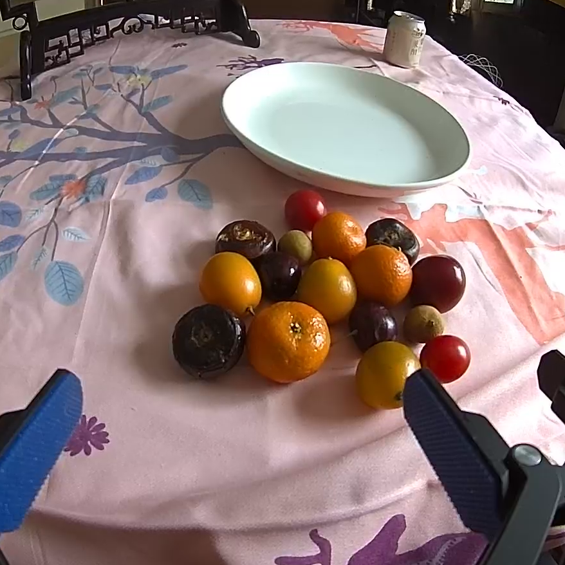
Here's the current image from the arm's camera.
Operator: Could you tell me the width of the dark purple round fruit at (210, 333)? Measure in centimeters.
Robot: 3.9 centimeters
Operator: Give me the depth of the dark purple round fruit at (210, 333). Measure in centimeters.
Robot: 20.8 centimeters
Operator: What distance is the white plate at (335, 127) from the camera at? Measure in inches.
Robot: 15.4 inches
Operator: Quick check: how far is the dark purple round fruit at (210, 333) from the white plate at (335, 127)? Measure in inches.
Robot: 11.0 inches
